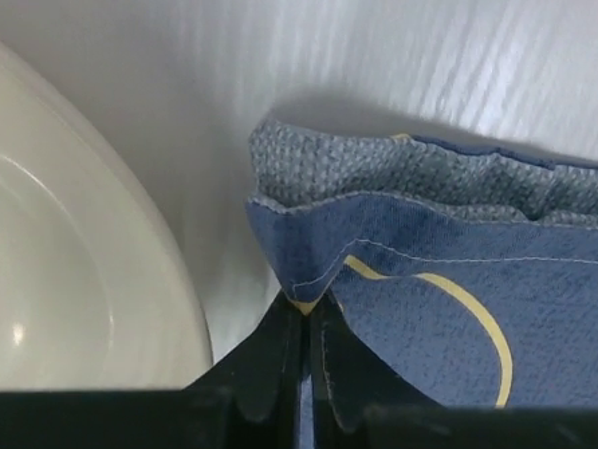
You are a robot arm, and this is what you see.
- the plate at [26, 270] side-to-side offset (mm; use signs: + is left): 73
